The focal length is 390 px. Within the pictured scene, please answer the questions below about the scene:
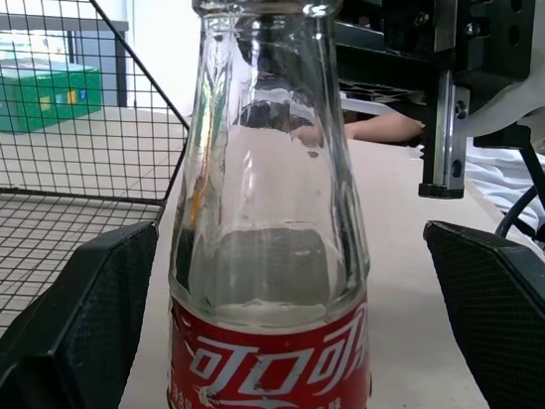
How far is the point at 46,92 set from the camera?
488mm

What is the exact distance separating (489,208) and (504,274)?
0.365 metres

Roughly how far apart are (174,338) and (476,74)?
122mm

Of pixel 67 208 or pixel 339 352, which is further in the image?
pixel 67 208

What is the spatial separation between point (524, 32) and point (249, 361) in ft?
0.457

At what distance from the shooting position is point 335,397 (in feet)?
0.268

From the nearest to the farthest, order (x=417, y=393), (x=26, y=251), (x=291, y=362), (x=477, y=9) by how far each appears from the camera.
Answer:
(x=291, y=362) < (x=477, y=9) < (x=417, y=393) < (x=26, y=251)

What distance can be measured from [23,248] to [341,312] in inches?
9.79

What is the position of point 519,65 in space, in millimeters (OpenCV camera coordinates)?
(84, -48, 136)

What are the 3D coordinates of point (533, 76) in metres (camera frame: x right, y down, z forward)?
(0.092, -0.045, 0.141)

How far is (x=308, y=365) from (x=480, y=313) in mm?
34

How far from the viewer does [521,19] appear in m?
0.134

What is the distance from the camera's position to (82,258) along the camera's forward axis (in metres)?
0.070

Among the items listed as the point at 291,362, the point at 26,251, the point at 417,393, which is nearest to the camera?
the point at 291,362

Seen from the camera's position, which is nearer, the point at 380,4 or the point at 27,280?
the point at 380,4

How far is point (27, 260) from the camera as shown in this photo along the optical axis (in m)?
0.243

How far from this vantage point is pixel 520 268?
71mm

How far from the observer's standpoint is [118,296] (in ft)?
0.239

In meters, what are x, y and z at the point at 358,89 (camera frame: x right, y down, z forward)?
(0.029, -0.039, 0.136)

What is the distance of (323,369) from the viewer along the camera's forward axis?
0.080 m

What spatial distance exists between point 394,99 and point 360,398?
0.105 meters

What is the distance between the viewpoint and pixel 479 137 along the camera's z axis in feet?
0.530

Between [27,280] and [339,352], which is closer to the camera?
[339,352]
